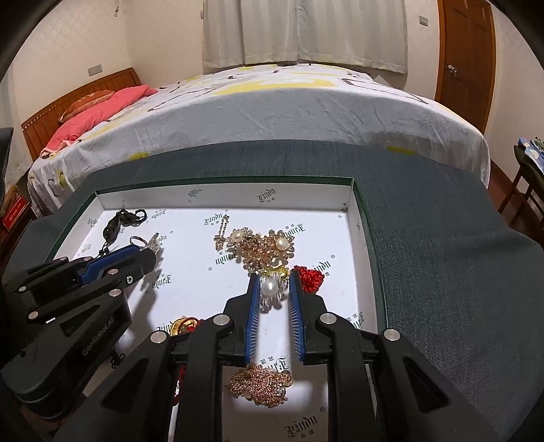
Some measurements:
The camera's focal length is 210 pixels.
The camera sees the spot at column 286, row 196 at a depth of 18.4 centimetres.
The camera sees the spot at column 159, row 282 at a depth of 14.8 centimetres.
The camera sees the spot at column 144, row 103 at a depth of 72.9 centimetres.
